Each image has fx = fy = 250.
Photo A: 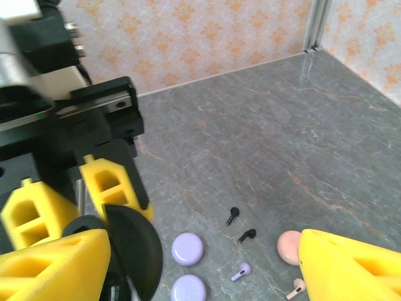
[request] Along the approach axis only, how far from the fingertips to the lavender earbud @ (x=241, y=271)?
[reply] 6.8 inches
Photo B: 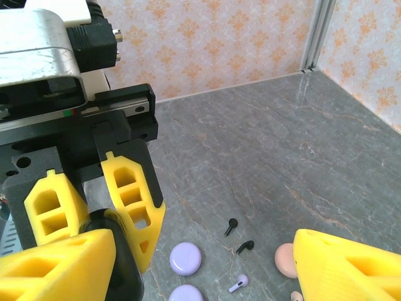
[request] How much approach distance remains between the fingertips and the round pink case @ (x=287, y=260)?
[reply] 7.3 inches
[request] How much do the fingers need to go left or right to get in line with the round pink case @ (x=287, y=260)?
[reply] right: 4.9 inches
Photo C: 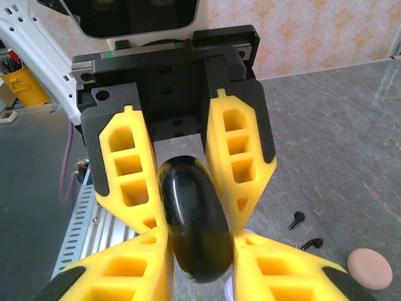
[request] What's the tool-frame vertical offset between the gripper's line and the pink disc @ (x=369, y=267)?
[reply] down: 8.0 inches
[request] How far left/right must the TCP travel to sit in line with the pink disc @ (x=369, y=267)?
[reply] right: 8.4 inches
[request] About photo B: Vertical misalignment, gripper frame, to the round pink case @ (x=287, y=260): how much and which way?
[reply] down: 9.3 inches
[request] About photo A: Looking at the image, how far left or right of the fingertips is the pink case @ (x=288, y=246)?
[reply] right: 5.0 inches
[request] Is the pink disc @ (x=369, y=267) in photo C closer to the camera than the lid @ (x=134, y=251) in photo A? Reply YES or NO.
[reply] NO
